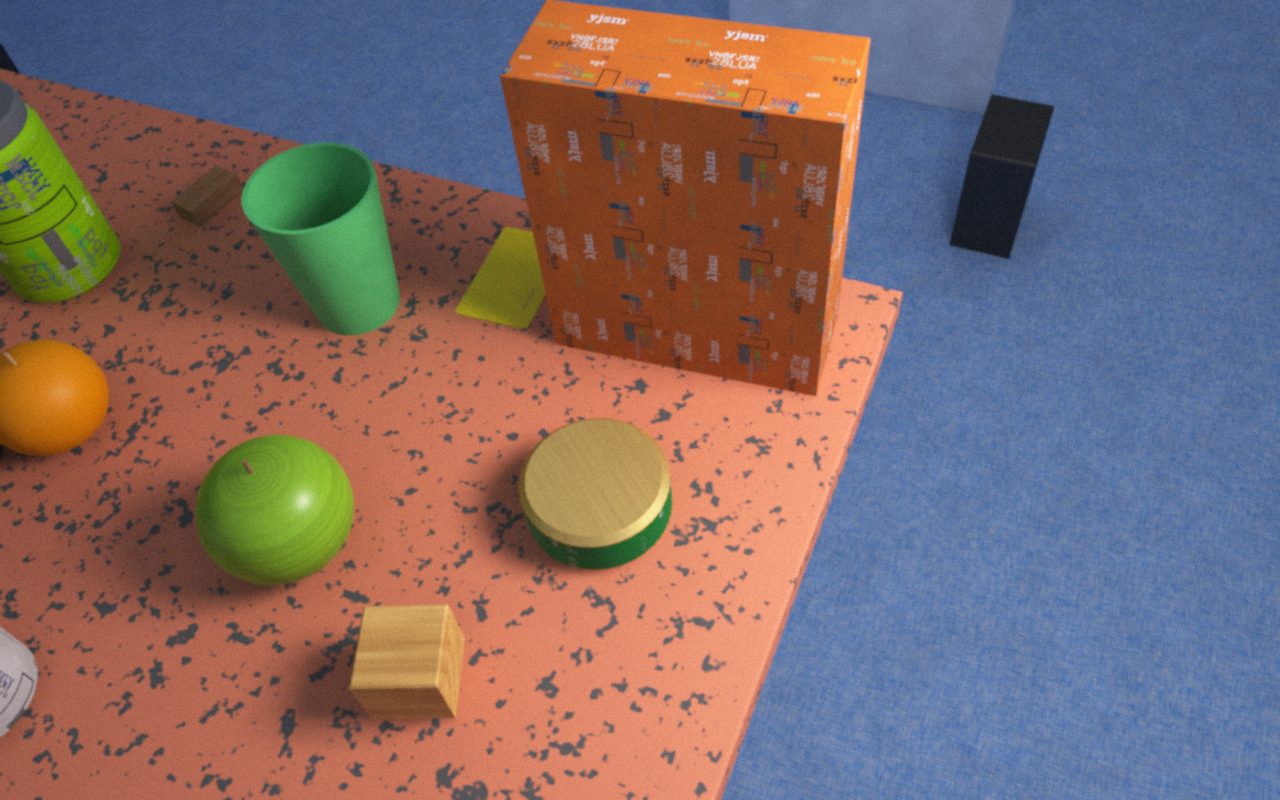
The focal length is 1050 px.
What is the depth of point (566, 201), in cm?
58.0
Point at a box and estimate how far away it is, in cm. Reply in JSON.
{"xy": [689, 185], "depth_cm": 54.3}
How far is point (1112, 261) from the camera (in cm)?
194.8
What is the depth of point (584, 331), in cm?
67.0
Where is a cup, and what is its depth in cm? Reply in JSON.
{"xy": [335, 251], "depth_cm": 63.7}
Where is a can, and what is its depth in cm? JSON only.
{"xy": [596, 493], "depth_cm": 57.9}
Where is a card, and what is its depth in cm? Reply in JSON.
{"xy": [507, 282], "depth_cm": 72.7}
